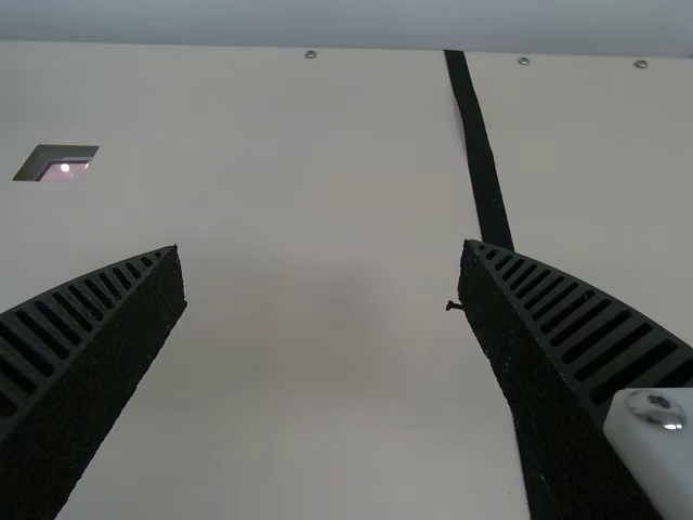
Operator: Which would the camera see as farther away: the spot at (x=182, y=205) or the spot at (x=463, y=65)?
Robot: the spot at (x=463, y=65)
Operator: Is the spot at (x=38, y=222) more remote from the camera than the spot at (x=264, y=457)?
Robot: yes
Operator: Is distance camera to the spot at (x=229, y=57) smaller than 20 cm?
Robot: no
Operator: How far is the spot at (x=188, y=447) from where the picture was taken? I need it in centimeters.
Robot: ~24.9 cm
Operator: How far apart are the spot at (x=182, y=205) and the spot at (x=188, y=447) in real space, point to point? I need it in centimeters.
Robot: ~20.3 cm
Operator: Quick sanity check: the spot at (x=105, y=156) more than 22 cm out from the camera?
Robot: yes
